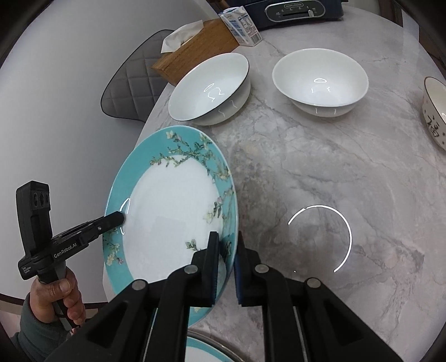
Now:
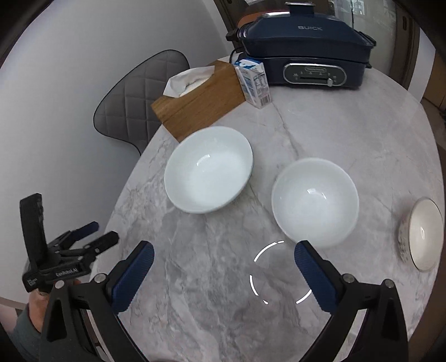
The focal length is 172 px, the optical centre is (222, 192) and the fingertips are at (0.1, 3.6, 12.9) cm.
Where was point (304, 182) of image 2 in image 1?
[306, 71]
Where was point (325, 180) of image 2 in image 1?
[327, 65]
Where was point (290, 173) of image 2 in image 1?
[288, 63]
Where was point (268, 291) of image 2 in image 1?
[299, 195]
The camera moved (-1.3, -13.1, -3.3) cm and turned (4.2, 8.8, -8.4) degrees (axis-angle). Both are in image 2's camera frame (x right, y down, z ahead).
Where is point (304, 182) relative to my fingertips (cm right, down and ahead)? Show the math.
Match in image 1: (306, 71)
Lens distortion: too large to triangulate
Estimated depth ≈ 27.6 cm
Right of the camera ≈ 14.4 cm
Down from the camera ≈ -1.8 cm
Offset = (right, down, depth) - fingertips = (14.4, -1.8, 27.6) - (0.1, 3.6, 12.9) = (14.3, -5.4, 14.7) cm
Between the fingers? no
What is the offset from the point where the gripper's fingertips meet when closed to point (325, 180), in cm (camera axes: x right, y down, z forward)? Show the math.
Match in image 1: (327, 65)
Lens distortion: too large to triangulate
Estimated depth ≈ 25.9 cm
Right of the camera ≈ 18.0 cm
Down from the camera ≈ -2.1 cm
Offset = (right, down, depth) - fingertips = (18.0, -2.1, 25.9) - (0.1, 3.6, 12.9) = (17.9, -5.7, 13.0) cm
Between the fingers? no
